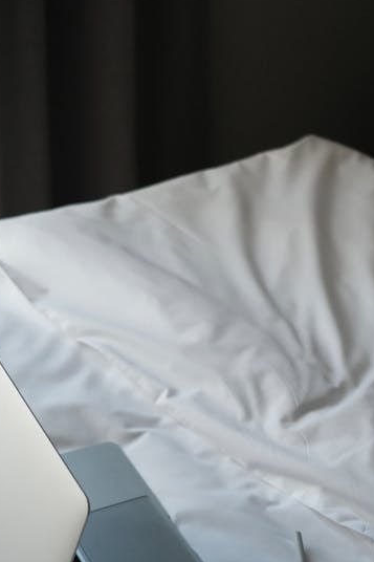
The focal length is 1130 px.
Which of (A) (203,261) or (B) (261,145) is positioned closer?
(A) (203,261)

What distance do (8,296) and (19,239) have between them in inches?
3.7

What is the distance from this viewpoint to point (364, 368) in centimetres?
139

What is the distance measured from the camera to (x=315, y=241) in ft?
5.39

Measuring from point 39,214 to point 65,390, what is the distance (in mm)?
392

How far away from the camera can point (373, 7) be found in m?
2.96

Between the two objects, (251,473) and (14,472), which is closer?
(14,472)

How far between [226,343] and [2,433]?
0.44 m

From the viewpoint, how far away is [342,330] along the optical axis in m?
1.46

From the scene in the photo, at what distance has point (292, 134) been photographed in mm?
2983

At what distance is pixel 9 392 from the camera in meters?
1.01

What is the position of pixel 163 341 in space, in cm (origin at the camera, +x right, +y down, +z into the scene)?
(-3, 8, 140)

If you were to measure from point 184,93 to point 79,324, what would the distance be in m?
1.25

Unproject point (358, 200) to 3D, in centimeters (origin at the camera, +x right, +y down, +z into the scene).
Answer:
(27, -13, 178)

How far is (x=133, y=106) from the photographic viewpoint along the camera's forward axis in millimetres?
2448

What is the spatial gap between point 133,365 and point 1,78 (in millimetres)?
1060

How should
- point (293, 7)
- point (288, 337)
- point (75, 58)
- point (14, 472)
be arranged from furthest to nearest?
point (293, 7) → point (75, 58) → point (288, 337) → point (14, 472)

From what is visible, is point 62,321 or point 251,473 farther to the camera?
point 62,321

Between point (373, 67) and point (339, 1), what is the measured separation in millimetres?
228

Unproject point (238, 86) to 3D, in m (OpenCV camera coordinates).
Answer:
(0.13, -0.49, 2.84)

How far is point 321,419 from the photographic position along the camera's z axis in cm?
128

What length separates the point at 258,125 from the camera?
115 inches

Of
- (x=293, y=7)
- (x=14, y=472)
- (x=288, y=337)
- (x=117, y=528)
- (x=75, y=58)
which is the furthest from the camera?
(x=293, y=7)
